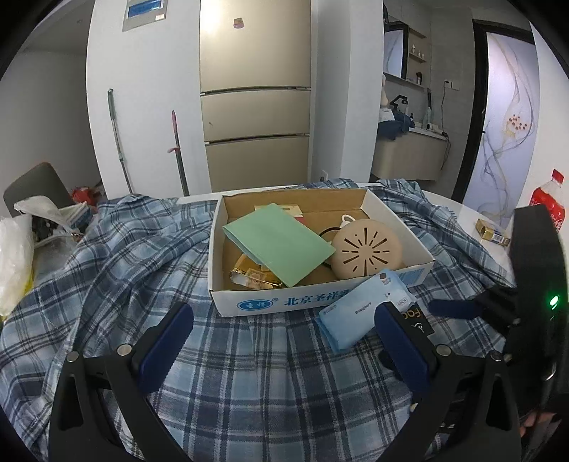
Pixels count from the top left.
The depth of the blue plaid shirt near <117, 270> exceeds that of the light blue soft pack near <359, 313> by 46 millimeters.
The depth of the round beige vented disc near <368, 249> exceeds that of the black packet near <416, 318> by 60 millimeters.
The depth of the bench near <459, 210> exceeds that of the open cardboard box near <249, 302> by 229 millimeters.
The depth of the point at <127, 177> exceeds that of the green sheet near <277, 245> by 1079 millimeters.
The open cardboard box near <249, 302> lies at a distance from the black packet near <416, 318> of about 155 millimeters.
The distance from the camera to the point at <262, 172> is 1086 millimeters.
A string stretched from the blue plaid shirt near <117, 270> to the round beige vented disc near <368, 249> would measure 298 millimeters.
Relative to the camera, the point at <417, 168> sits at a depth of 1397 millimeters.
